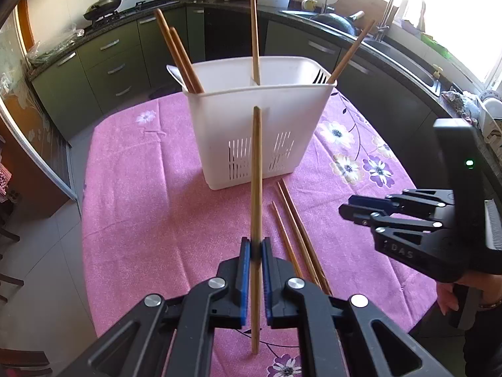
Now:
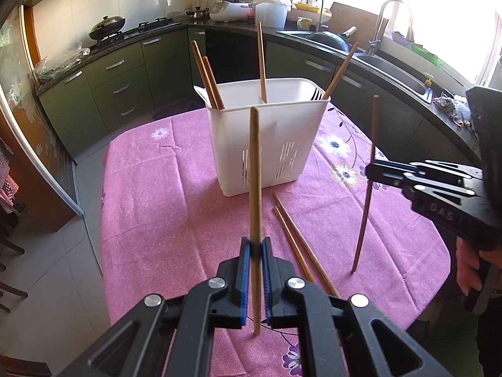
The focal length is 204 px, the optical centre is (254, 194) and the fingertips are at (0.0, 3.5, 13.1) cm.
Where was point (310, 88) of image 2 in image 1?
[312, 69]
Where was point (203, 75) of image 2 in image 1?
[173, 53]
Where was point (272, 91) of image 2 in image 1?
[267, 71]
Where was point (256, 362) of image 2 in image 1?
[240, 372]
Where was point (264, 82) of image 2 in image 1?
[257, 61]
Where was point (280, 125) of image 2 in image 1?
[274, 111]
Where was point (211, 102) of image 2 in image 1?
[187, 85]
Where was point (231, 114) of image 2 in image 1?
[213, 98]
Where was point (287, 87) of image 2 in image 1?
[285, 67]
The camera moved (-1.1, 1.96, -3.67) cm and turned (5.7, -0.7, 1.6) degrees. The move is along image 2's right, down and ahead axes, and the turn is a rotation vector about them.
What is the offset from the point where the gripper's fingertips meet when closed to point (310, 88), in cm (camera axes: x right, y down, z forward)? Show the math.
Same point in image 1: (312, 69)
Lens distortion: too large to triangulate
Depth by eye ≈ 23.9 cm
Right of the camera ≈ 7.5 cm
Down from the camera ≈ -14.2 cm
From the fingertips = (right, down, depth) - fingertips = (7.5, -14.2, 23.9) - (0.0, 3.5, 13.1) = (7.5, -17.7, 10.8) cm
Between the fingers? no
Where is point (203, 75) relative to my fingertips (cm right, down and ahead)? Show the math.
Same point in image 1: (173, 53)
Lens distortion: too large to triangulate
Depth by eye ≈ 14.4 cm
Right of the camera ≈ -4.2 cm
Down from the camera ≈ -9.8 cm
From the fingertips = (right, down, depth) - fingertips = (-4.2, -9.8, 14.4) - (0.0, 3.5, 13.1) = (-4.2, -13.3, 1.3) cm
Between the fingers? no
